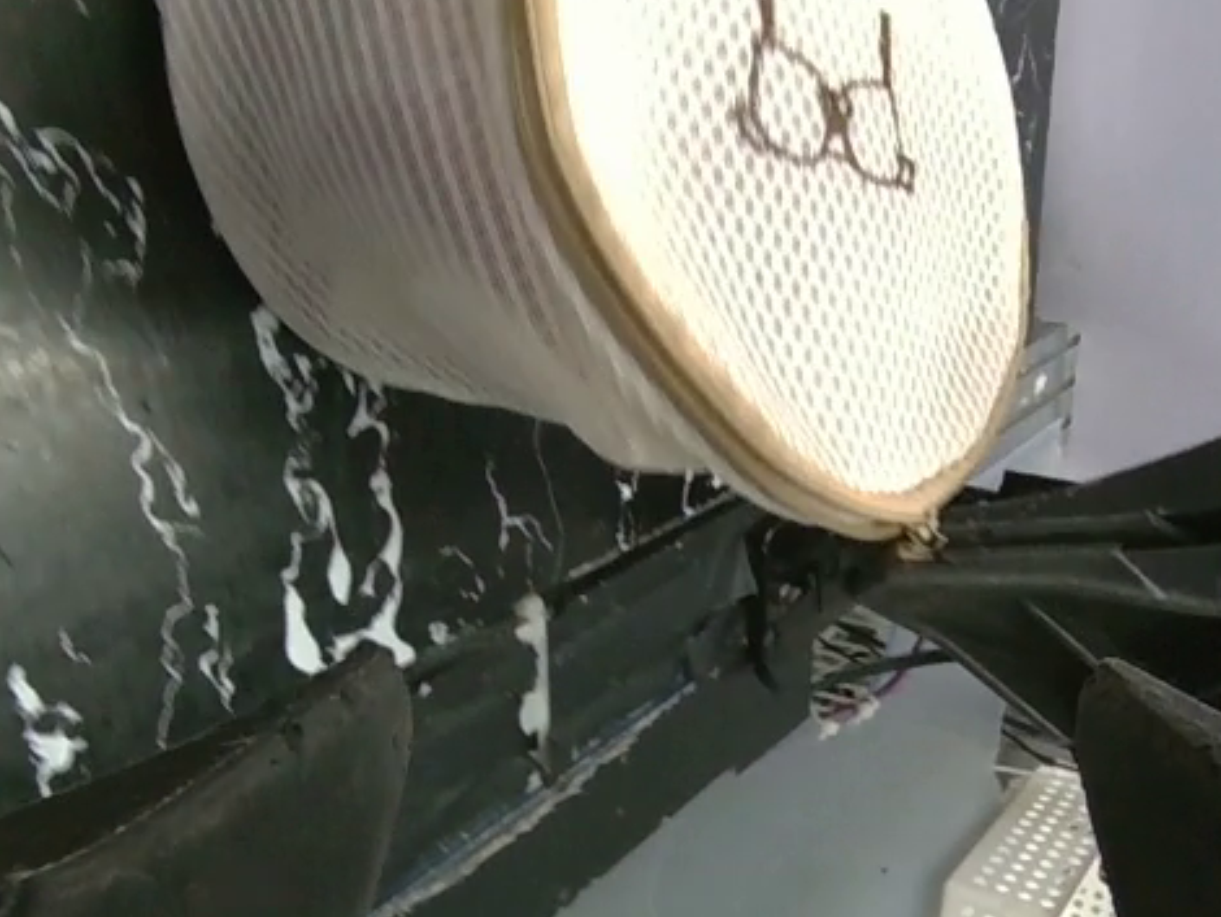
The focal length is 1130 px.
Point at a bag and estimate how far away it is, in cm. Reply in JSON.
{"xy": [663, 196], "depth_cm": 19.0}
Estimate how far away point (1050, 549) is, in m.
0.241
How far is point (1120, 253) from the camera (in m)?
0.717
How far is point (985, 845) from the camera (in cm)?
81.8
